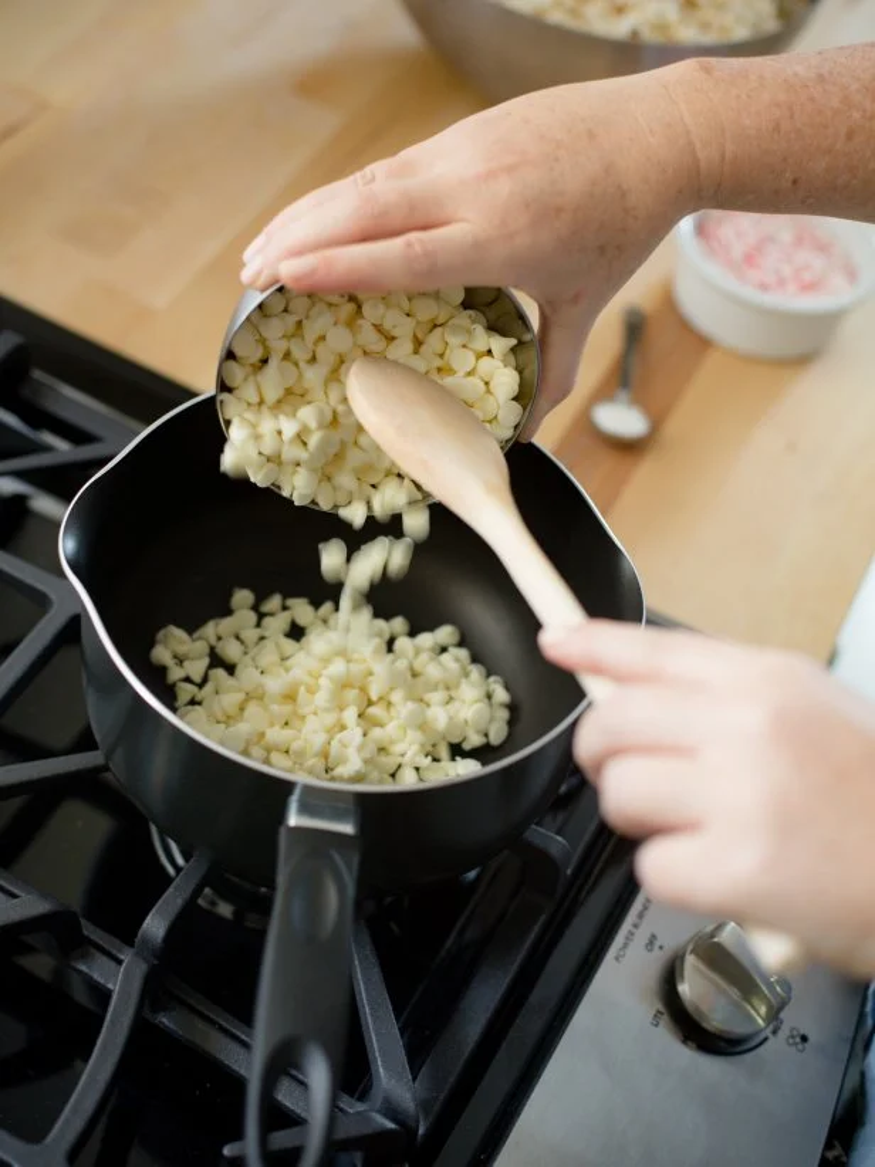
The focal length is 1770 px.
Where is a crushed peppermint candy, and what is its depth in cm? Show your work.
Location: (777, 253)
Opposite edges: (696, 229), (857, 277)
Span in pixels = sqrt((857 - 696)^2 + (277 - 229)^2) = 168 px
True span: about 7.2 cm
Depth = focal length * true span / span in pixels = 1770 * 7.2 / 168 = 75.9 cm
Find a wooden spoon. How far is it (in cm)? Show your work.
Location: (487, 510)
Opposite edges: (372, 357), (799, 961)
Span in pixels = sqrt((799 - 372)^2 + (961 - 357)^2) = 740 px
True span: about 22.7 cm
Depth = focal length * true span / span in pixels = 1770 * 22.7 / 740 = 54.3 cm
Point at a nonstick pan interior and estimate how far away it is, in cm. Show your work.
Location: (273, 545)
Opposite edges: (68, 524), (639, 609)
Span in pixels = sqrt((639 - 68)^2 + (609 - 524)^2) = 577 px
True span: about 21.0 cm
Depth = focal length * true span / span in pixels = 1770 * 21.0 / 577 = 64.4 cm
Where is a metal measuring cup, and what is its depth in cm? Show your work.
Location: (476, 298)
Opposite edges: (220, 352), (539, 347)
Span in pixels = sqrt((539 - 220)^2 + (352 - 347)^2) = 319 px
True span: about 10.4 cm
Depth = focal length * true span / span in pixels = 1770 * 10.4 / 319 = 57.7 cm
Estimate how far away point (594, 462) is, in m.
0.708
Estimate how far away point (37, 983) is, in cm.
55.3
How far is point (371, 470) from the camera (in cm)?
58.9
